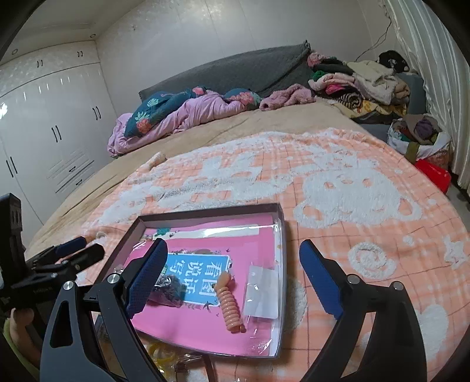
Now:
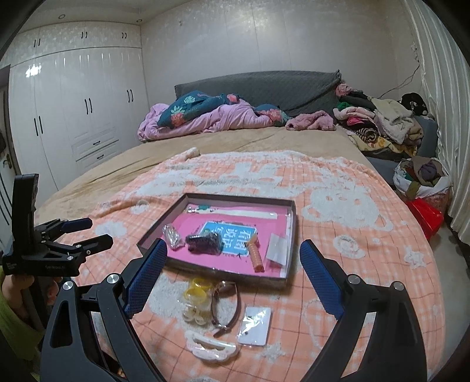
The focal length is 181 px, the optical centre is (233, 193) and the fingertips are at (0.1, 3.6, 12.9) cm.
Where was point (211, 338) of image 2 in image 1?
out of view
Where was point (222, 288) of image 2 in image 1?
[188, 360]
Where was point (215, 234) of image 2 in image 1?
[167, 279]
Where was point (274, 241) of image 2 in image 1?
[255, 280]
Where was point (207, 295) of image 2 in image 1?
[170, 371]
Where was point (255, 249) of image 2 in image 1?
[228, 298]
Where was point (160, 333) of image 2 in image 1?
out of view
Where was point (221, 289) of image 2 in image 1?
[187, 361]
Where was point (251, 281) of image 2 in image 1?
[227, 357]
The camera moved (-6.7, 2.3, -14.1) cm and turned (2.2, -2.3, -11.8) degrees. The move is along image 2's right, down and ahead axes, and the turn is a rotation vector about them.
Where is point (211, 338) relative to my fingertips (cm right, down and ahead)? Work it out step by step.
Match in image 1: out of view, so can't triangulate
Depth by eye ≈ 20.2 cm
Right of the camera ≈ -3.2 cm
Down from the camera ≈ 21.5 cm
Offset = (right, down, depth) - fingertips = (-3.2, 21.5, 20.2) - (0.1, 3.6, 12.9) = (-3.3, 17.9, 7.3) cm
Between the fingers? no
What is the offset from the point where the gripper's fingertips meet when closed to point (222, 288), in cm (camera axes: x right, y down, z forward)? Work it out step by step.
Match in image 1: (188, 360)
Lens distortion: too large to triangulate
Depth by eye ≈ 26.5 cm
Right of the camera ≈ -1.9 cm
Down from the camera ≈ 15.5 cm
Offset = (right, down, depth) - fingertips = (-1.9, 15.5, 26.5) - (0.1, 3.6, 12.9) = (-2.0, 11.9, 13.6) cm
Between the fingers? no
